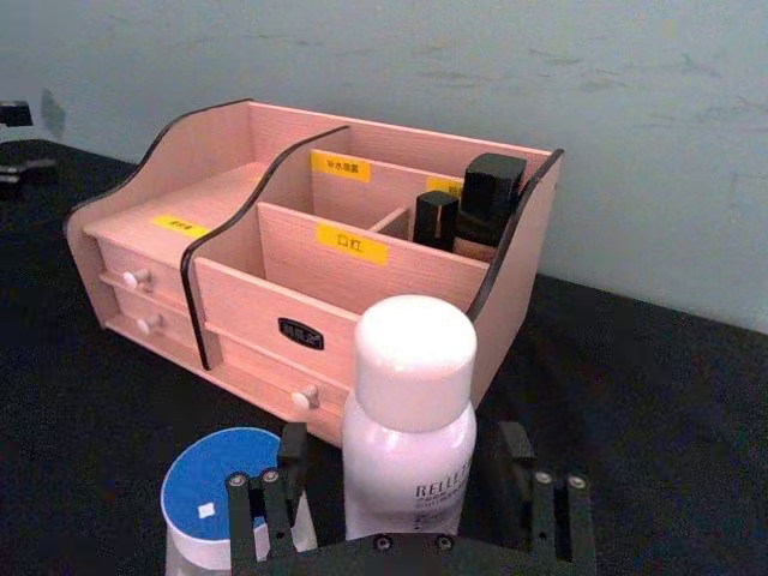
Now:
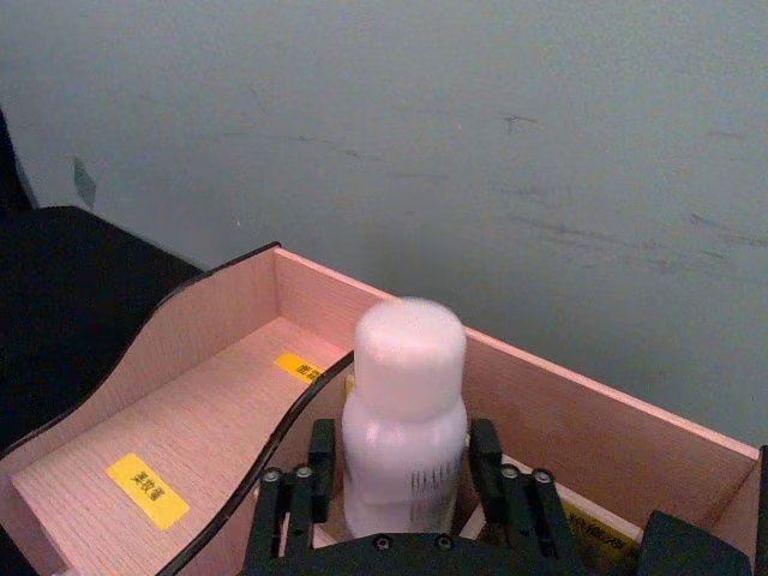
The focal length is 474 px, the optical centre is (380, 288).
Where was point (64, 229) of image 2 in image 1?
[37, 153]
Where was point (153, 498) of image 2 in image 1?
[185, 229]
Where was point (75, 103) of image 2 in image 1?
[43, 32]
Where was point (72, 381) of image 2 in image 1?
hidden
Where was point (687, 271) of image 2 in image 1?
[531, 91]
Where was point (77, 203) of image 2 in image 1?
[44, 135]
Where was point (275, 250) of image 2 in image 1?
[249, 103]
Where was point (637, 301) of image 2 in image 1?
[505, 121]
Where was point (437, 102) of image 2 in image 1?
out of view
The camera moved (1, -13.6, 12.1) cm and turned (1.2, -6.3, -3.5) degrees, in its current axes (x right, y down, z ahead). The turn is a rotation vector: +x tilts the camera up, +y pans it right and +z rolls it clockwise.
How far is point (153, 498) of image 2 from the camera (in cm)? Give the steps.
Match in image 1: (185, 229)
Lens distortion: small
Corrected for the turn = (185, 229) rotated by (-1.2, 6.3, 3.5) degrees = (247, 231)
Disparity in y = 231 - 498 = -267 px
Pixels from centre = 231 - 288 = -57 px
Depth = (focal length · move down - pixels from centre · move ahead) / disparity = (474 · (-13.6) - (-57) · 12.1) / (-267) = (-6446.4 - (-689.7)) / (-267) = -5756.7 / (-267) = 21.6 cm
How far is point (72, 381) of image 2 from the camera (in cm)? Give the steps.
Match in image 1: hidden, so can't triangulate
Depth ≈ 39.7 cm
